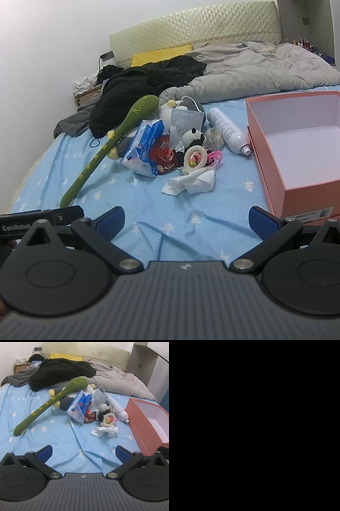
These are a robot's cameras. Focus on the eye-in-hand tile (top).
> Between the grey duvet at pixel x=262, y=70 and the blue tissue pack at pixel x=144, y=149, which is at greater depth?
the grey duvet
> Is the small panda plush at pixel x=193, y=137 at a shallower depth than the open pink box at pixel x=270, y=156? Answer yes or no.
no
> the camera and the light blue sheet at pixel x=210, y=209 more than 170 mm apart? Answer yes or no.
yes
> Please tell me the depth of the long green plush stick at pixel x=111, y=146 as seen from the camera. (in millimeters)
539 mm
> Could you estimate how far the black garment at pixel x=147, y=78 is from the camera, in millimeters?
768 mm
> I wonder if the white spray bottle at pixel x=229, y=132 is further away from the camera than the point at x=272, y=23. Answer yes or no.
no
